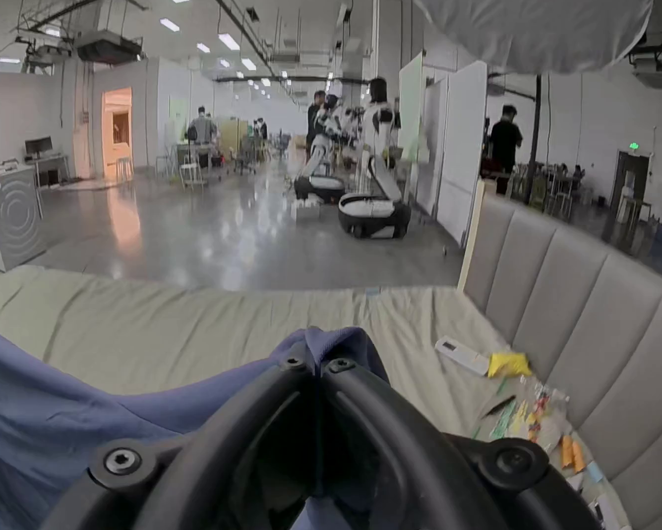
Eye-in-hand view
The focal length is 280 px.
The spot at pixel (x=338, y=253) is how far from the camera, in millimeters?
Roughly 2460 millimeters
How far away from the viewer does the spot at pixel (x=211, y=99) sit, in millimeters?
Roughly 6068 millimeters
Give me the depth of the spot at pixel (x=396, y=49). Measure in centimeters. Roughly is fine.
Roughly 451 centimeters
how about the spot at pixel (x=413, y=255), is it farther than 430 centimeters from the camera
No
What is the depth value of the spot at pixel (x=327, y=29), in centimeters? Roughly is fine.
Roughly 546 centimeters
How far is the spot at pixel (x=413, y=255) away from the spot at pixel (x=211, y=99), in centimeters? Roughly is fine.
Roughly 676 centimeters
